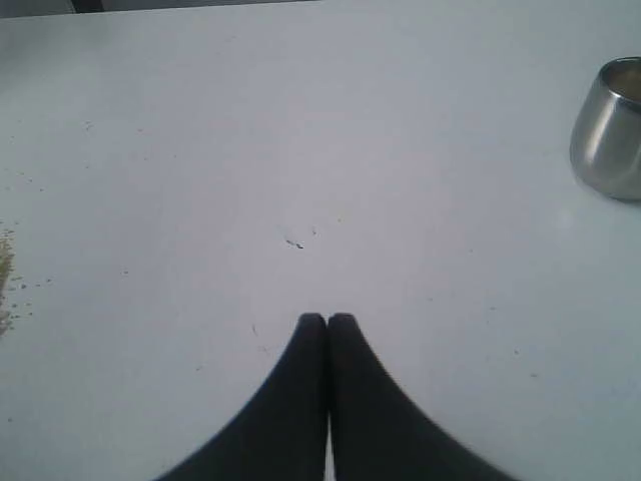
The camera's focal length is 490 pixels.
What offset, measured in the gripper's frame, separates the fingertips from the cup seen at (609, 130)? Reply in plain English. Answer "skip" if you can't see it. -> To get to the cup seen at (609, 130): 17.7 centimetres right, 1.5 centimetres up and 20.6 centimetres forward.
